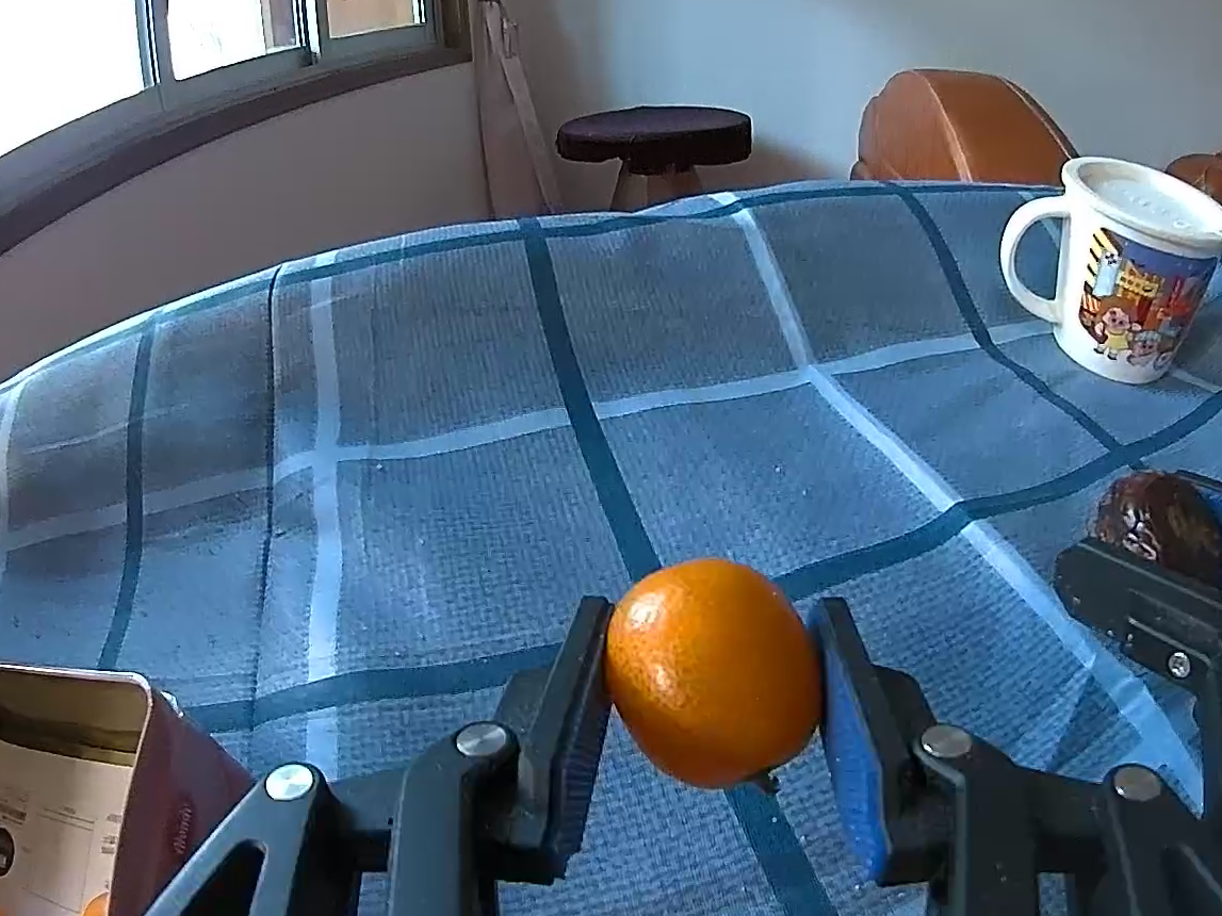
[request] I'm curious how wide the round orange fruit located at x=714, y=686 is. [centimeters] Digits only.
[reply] 3.3
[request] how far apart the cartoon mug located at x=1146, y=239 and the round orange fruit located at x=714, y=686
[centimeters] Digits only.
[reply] 27.7
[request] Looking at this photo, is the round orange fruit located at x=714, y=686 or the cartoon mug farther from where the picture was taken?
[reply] cartoon mug
